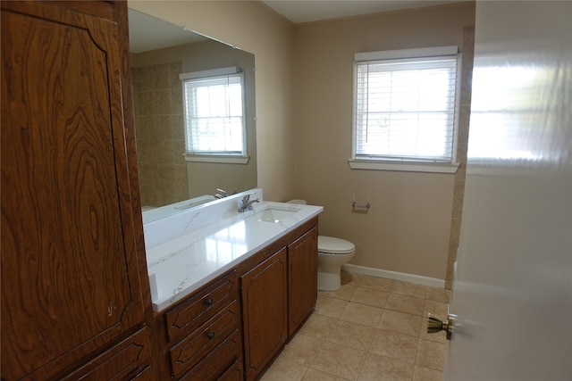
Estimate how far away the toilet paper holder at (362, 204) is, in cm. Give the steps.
Edge pixels: (351, 204), (370, 205)
Actual size ≈ 18.8 cm
Size in the image = √((370 − 351)² + (205 − 204)²) = 19 px
Focal length ≈ 340 px
Depth = focal length × actual size / size in the image = 340 × 18.8 / 19 = 336.4 cm
